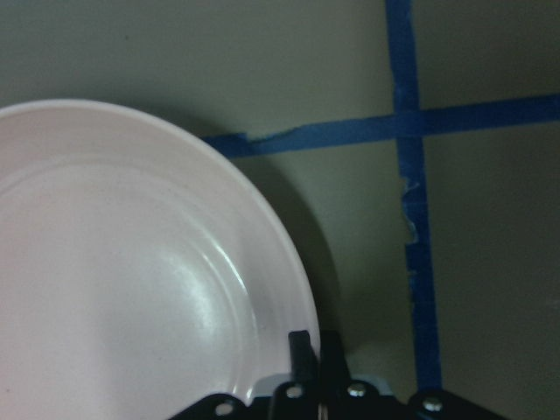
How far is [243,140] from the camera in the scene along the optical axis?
0.544 feet

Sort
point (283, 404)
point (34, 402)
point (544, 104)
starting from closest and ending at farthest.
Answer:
point (283, 404) → point (544, 104) → point (34, 402)

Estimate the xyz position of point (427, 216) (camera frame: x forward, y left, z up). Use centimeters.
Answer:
(16.0, -5.7, -0.2)

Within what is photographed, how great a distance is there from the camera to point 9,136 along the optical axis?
0.513ft

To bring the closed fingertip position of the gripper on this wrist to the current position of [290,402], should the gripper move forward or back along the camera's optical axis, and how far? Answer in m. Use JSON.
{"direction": "back", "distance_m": 0.052}

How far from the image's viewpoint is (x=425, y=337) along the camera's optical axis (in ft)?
0.54

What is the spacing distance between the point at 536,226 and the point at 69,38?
0.20 m

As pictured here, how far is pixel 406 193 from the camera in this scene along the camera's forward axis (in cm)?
16.0

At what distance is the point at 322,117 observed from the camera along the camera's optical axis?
16.1 centimetres

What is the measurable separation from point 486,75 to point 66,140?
16.3cm

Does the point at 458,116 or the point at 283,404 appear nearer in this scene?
the point at 283,404

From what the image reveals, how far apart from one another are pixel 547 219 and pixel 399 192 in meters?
0.06

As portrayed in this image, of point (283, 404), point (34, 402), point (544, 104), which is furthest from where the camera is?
point (34, 402)

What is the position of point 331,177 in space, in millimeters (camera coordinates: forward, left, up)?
(163, -20, 14)

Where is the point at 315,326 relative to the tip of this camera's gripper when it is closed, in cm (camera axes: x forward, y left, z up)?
(-0.7, 0.0, 1.4)

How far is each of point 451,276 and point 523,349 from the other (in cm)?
4.0

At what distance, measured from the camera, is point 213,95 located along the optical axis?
166 millimetres

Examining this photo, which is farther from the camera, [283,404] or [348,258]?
[348,258]

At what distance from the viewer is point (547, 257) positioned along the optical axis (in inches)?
6.12

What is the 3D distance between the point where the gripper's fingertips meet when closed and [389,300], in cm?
3.8

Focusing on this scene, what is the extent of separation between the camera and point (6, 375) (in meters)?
0.18

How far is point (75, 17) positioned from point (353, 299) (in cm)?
16.5

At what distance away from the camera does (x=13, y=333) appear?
177 mm

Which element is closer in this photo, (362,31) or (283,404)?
(283,404)

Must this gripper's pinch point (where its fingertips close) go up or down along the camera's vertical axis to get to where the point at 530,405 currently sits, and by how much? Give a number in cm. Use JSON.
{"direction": "down", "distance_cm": 2.0}

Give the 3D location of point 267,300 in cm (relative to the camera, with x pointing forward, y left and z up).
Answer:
(16.3, 0.6, -3.6)

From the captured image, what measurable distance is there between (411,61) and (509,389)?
0.444 feet
